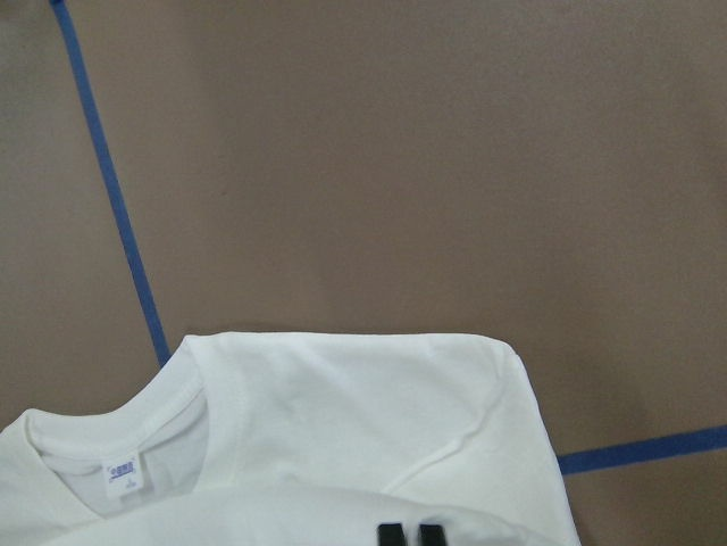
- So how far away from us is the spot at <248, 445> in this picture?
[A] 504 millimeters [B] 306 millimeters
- [B] 306 millimeters
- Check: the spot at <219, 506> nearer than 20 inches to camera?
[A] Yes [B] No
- [A] Yes
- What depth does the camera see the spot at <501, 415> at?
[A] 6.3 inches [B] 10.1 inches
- [B] 10.1 inches
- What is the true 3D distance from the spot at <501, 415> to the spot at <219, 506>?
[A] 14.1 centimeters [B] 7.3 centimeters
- [A] 14.1 centimeters
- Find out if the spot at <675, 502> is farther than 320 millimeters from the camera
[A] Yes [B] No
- [B] No
